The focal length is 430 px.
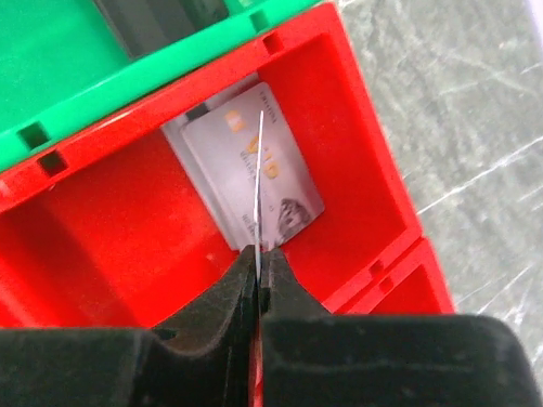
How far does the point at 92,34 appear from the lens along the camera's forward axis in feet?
0.67

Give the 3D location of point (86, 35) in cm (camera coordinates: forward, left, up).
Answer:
(20.2, 8.8, 8.0)

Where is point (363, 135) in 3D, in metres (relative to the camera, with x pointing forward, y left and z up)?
(0.194, -0.042, 0.031)

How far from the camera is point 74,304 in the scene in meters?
0.21

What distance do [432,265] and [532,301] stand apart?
0.26 m

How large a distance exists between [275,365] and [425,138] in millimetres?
310

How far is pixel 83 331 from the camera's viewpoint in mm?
34

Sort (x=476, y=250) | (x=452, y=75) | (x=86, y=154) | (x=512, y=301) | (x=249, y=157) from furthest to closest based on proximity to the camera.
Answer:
(x=512, y=301), (x=476, y=250), (x=452, y=75), (x=249, y=157), (x=86, y=154)

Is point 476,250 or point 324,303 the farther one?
point 476,250

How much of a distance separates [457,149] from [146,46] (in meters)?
0.25

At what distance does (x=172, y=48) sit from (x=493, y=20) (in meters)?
0.30

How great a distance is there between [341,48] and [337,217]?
0.343 feet

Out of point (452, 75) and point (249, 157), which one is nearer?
point (249, 157)

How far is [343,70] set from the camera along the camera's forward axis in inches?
7.06

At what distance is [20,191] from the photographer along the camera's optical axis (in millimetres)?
130

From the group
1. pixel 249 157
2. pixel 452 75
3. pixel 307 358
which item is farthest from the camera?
pixel 452 75

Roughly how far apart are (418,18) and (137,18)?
201mm

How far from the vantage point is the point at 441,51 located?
312mm

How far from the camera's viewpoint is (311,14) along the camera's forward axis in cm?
16.8

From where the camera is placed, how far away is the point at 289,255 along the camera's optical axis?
24.4 centimetres

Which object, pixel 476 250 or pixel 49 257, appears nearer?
pixel 49 257

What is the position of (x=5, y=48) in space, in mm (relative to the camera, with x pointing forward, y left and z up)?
(188, 117, 68)

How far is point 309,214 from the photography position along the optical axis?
256 millimetres
